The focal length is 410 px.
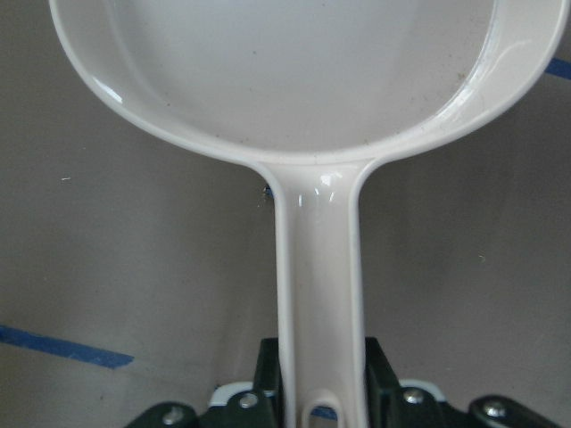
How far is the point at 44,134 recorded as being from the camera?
24.1cm

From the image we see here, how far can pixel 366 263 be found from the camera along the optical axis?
250mm

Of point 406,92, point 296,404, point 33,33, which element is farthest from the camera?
point 33,33

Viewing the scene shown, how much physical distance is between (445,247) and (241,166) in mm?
132

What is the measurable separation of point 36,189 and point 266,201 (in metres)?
0.135

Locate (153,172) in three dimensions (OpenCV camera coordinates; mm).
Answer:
(-79, -24, 244)

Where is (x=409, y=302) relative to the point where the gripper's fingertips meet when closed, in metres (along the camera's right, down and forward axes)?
(0.062, -0.004, 0.091)

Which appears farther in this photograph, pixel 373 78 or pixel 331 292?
pixel 373 78

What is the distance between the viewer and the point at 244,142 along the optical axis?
19.8 cm

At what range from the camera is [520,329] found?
0.833 ft

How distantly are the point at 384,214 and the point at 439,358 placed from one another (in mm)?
95

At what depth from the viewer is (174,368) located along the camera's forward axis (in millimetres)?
249

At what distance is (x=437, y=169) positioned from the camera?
9.78 inches

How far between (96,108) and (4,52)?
2.44 inches

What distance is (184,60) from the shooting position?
0.203 metres

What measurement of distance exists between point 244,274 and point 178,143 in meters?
0.103

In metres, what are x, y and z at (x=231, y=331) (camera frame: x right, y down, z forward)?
(-0.033, 0.070, 0.249)

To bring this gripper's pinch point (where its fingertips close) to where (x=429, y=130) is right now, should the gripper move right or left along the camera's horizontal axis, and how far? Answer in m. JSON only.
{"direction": "right", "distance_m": 0.050}

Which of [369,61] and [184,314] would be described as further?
[184,314]

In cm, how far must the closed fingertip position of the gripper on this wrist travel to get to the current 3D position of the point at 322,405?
2.1

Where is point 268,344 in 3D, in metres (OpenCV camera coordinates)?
(-0.007, 0.048, 0.154)

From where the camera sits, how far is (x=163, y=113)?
0.629 ft

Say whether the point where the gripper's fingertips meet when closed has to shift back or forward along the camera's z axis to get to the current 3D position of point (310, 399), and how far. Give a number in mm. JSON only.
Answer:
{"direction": "back", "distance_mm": 21}

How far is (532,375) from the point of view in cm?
25.5

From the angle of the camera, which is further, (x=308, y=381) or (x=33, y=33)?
(x=33, y=33)

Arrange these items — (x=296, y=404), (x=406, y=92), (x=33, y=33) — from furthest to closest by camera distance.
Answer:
1. (x=33, y=33)
2. (x=406, y=92)
3. (x=296, y=404)

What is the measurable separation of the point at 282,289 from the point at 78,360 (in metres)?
0.173
